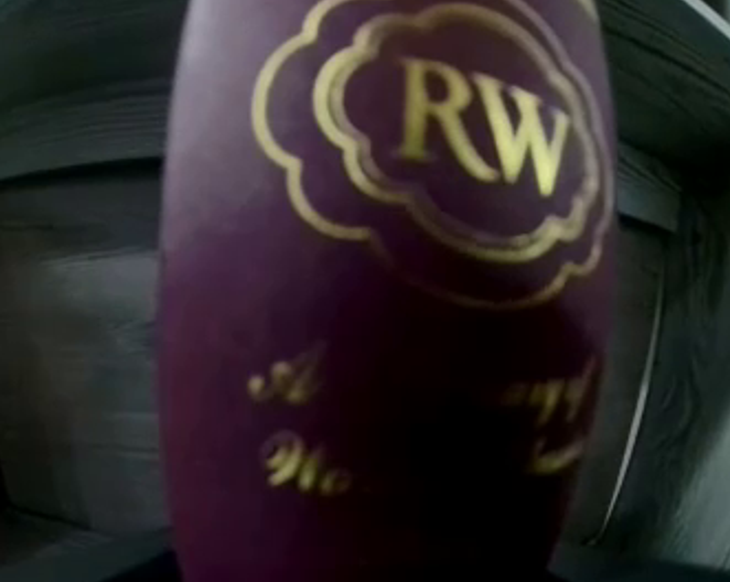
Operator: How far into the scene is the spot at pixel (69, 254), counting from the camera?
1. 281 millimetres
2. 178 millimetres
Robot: 2. 178 millimetres
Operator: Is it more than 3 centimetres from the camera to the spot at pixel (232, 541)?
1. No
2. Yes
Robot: 2. Yes
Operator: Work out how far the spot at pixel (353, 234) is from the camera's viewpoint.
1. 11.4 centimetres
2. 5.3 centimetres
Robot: 2. 5.3 centimetres
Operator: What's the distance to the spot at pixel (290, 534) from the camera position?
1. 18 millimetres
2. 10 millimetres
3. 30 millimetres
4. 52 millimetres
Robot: 4. 52 millimetres
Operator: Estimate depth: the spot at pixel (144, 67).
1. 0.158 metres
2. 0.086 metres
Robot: 1. 0.158 metres
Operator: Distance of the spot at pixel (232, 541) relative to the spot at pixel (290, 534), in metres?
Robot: 0.013 metres
